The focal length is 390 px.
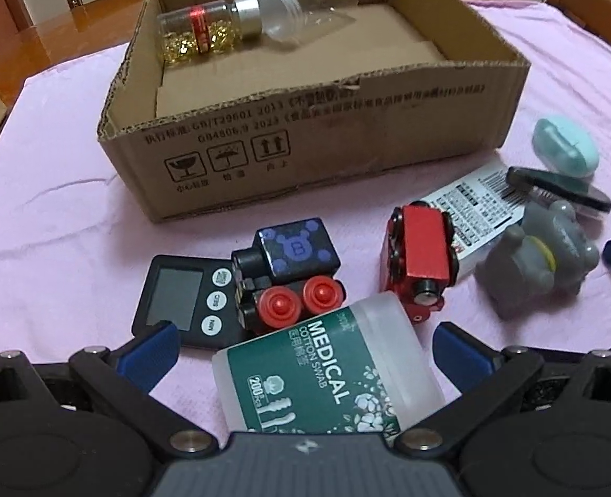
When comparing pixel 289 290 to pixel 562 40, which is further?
pixel 562 40

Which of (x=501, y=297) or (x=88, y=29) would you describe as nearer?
(x=501, y=297)

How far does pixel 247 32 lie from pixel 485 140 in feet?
0.73

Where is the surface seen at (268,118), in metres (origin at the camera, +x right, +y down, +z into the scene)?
(-0.018, -0.065, 0.189)

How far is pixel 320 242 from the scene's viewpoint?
19.2cm

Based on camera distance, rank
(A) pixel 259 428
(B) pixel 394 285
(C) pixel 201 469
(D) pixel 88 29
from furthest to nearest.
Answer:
(D) pixel 88 29 > (B) pixel 394 285 > (A) pixel 259 428 > (C) pixel 201 469

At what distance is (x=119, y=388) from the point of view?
0.247 ft

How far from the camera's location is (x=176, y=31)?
0.29m

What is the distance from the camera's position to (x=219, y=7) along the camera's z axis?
0.955 ft

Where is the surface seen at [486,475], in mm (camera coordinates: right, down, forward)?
(28, 35, 49)

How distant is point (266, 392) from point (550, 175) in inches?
8.31

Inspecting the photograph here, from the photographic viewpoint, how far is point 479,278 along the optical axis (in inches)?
8.06

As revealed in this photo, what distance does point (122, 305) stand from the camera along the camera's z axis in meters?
0.21

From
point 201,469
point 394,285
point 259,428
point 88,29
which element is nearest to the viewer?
point 201,469

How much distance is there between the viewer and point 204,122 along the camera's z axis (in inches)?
7.13

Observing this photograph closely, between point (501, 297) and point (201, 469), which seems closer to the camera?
point (201, 469)

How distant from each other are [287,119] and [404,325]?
0.378 ft

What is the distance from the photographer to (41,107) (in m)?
0.33

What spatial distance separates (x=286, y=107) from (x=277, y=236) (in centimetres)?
6.4

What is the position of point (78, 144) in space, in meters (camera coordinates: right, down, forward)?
(-0.194, -0.087, 0.287)

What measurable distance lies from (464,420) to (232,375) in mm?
103

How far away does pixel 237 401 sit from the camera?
0.14m

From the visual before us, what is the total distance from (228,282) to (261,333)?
0.136 feet
